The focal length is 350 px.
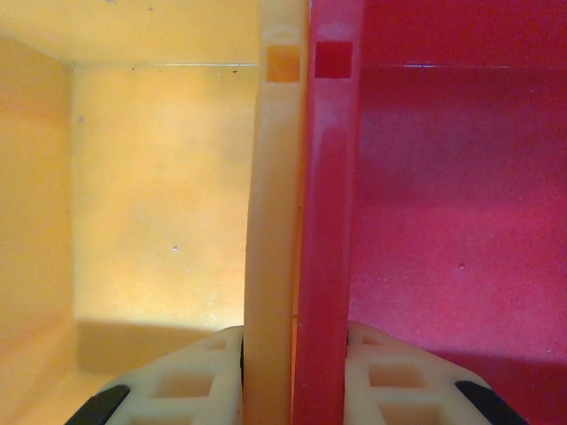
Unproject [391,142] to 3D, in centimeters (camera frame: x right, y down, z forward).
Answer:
(4.1, -2.7, 13.6)

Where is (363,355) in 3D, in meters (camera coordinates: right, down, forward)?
(0.016, 0.030, 0.072)

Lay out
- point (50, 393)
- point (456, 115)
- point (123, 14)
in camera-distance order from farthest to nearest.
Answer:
point (50, 393), point (456, 115), point (123, 14)

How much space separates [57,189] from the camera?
151 mm

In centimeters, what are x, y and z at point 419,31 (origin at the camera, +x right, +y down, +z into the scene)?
(4.0, -5.5, 10.3)

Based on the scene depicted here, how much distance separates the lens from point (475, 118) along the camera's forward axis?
132 millimetres

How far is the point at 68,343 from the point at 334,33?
0.178m

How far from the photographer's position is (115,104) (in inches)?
5.93

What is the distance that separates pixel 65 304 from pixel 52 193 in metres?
0.052

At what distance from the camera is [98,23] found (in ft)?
0.366

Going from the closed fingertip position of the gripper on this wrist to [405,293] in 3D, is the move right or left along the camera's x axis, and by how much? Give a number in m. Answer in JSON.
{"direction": "right", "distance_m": 0.048}

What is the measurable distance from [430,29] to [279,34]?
0.062 meters

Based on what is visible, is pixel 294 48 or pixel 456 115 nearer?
pixel 294 48

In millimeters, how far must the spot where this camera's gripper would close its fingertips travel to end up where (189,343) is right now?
82

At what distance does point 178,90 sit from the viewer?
5.77 inches

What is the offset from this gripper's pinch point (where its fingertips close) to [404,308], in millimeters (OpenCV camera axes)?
(47, 4, 48)

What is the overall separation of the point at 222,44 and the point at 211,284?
0.321 ft

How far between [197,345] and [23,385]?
121mm

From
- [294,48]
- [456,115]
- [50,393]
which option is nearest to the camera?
[294,48]

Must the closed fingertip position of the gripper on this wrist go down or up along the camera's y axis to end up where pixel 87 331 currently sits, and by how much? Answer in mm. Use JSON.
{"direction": "down", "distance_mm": 22}

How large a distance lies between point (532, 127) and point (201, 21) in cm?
12.6

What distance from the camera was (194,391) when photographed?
0.206 ft

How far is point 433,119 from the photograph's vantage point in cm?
13.3

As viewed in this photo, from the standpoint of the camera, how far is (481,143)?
0.133m

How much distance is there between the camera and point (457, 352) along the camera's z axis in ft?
0.462

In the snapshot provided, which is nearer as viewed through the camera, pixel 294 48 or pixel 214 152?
pixel 294 48
